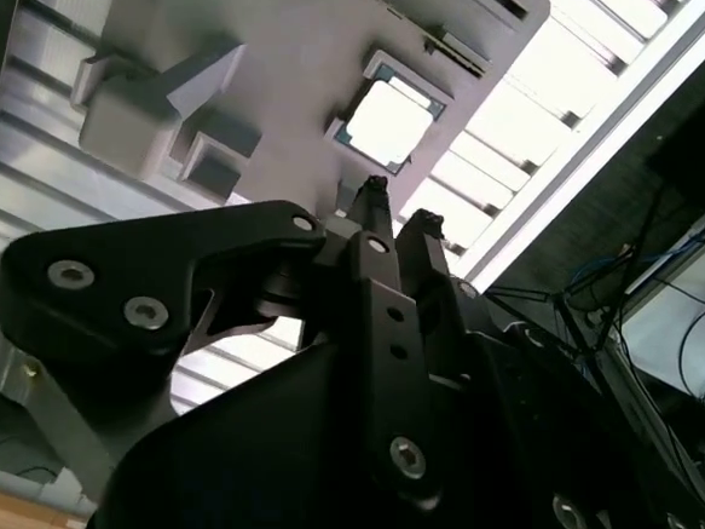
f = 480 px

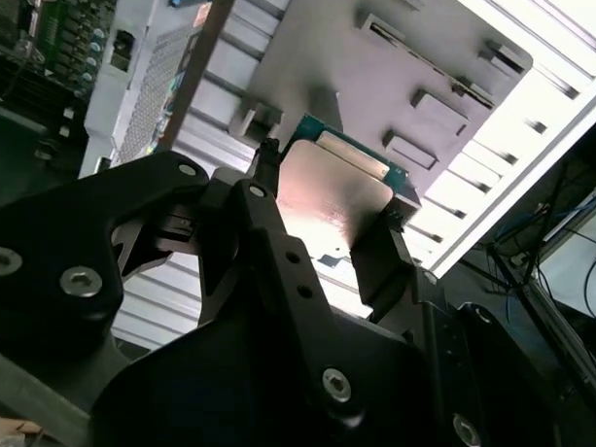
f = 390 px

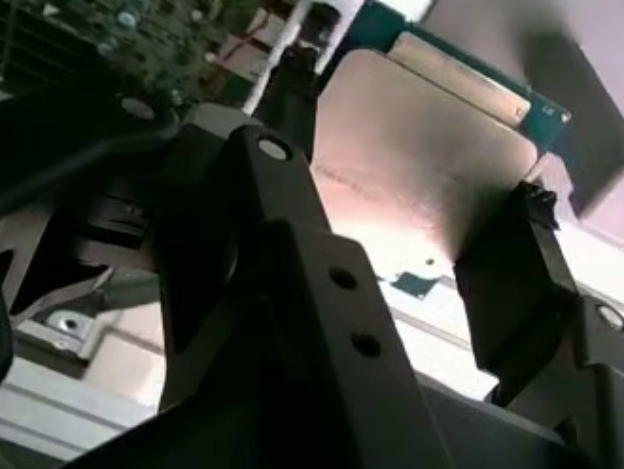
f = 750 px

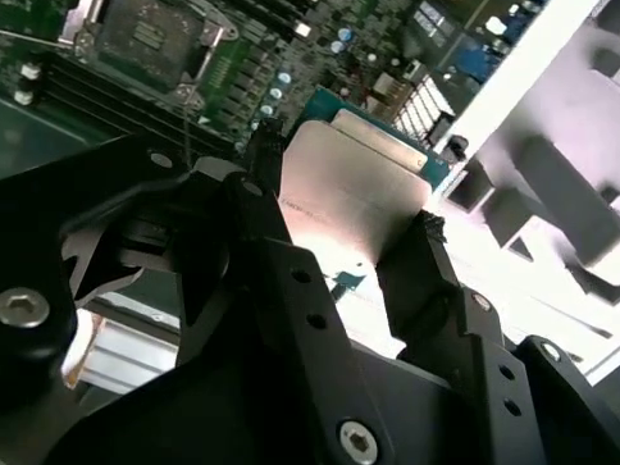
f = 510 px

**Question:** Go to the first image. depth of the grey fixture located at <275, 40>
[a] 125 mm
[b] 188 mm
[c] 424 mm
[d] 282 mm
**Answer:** d

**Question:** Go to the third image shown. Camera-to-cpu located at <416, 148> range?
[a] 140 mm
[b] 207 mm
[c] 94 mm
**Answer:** a

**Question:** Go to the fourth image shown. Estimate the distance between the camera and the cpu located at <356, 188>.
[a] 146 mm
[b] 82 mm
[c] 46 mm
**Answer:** a

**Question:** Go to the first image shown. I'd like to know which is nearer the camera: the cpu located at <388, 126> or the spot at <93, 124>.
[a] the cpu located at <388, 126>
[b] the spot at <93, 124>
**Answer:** b

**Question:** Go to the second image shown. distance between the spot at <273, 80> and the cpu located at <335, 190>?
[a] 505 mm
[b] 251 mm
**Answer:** b

